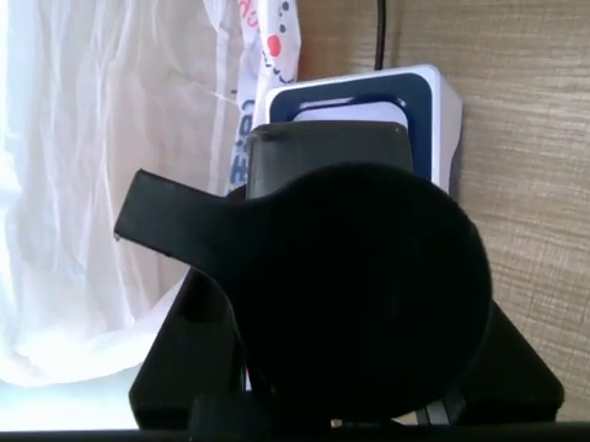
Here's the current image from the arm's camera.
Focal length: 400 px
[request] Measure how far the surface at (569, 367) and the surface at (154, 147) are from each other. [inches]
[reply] Measured in 3D, the distance from the surface at (569, 367) to the surface at (154, 147) is 12.7in.
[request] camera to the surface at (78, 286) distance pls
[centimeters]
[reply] The estimated depth of the surface at (78, 286) from the camera is 30.7cm.
